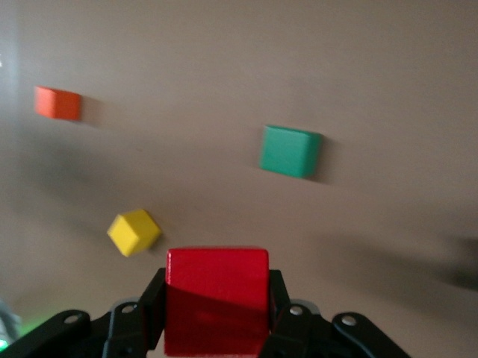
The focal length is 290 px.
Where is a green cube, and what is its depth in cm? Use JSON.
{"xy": [289, 149], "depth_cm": 30.2}
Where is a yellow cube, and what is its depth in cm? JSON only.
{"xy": [133, 231], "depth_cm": 42.7}
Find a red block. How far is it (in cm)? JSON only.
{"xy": [54, 104], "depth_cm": 49.9}
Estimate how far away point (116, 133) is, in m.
0.49
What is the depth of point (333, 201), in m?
0.34
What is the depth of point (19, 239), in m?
0.69
